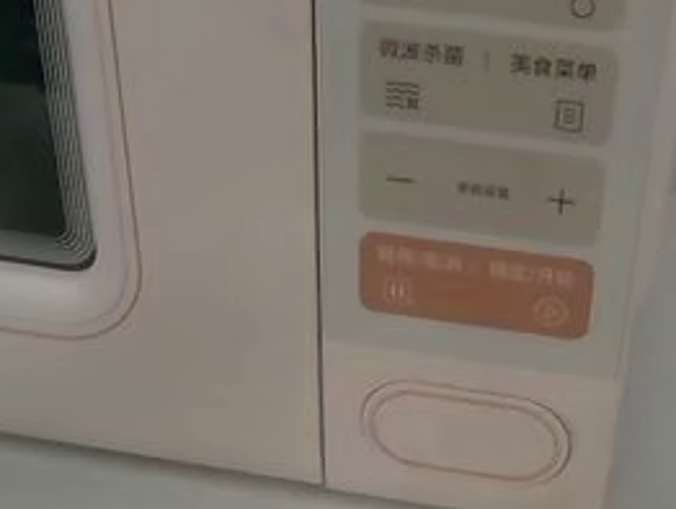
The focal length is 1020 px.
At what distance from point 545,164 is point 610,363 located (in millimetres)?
57

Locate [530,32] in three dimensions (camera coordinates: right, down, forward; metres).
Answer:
(0.042, -0.049, 0.219)

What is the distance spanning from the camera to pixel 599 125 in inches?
8.82

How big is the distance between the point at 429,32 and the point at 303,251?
2.66 inches

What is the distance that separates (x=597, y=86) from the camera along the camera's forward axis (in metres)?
0.220

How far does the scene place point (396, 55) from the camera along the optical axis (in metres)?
0.232

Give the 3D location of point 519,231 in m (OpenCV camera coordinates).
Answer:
(0.044, -0.006, 0.242)

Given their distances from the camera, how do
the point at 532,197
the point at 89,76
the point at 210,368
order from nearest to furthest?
the point at 532,197, the point at 89,76, the point at 210,368

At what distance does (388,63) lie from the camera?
0.233 meters

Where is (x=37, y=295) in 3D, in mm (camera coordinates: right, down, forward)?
(-81, 11, 299)

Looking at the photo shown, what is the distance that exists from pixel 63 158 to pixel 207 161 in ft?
0.137

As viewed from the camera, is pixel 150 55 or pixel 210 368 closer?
pixel 150 55

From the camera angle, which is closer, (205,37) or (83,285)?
(205,37)

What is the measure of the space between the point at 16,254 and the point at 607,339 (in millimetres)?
163

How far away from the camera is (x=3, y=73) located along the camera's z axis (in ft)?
0.894

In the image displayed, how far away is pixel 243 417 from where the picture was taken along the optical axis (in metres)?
0.296

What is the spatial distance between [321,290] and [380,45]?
0.223 feet

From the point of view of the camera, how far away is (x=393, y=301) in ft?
0.859

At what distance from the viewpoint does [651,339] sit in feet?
1.267

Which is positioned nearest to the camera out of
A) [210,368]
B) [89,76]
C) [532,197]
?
[532,197]

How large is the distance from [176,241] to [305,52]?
6.5 cm

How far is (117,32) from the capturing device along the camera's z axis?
25.3 cm
